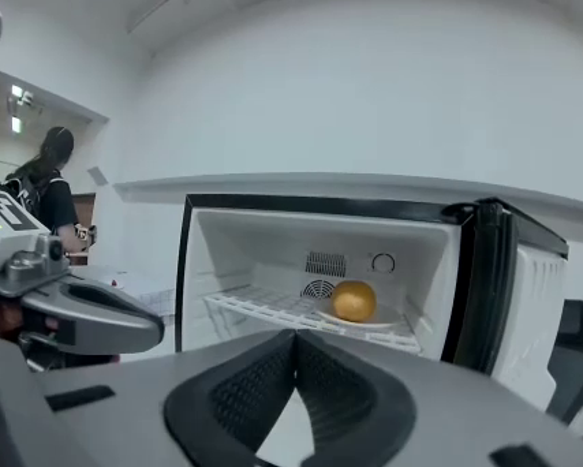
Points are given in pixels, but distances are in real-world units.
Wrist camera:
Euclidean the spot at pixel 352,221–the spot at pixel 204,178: 123.0 cm
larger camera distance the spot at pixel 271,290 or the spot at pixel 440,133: the spot at pixel 440,133
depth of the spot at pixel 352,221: 23.3 cm
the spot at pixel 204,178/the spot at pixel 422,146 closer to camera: the spot at pixel 422,146
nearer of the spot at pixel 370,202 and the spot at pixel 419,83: the spot at pixel 370,202
